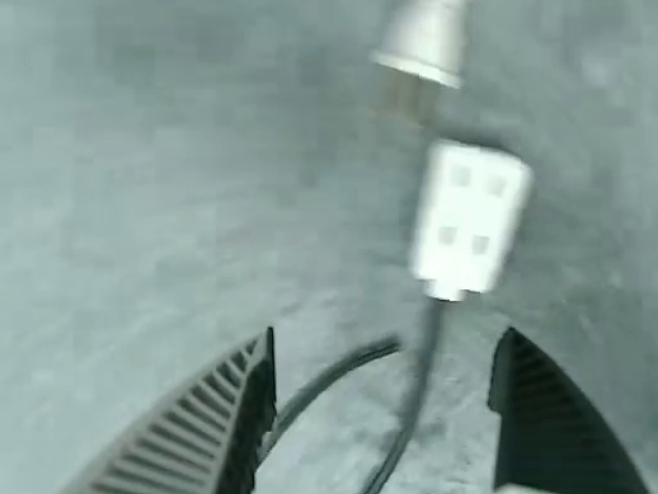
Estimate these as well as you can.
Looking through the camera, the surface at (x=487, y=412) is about 10 inches away.
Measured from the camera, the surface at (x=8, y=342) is 11 inches away.
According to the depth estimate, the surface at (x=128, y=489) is 3 inches from the camera.
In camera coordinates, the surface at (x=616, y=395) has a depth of 9 inches.
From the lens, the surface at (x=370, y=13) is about 8 inches away.
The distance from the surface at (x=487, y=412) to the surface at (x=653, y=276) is 3 inches.
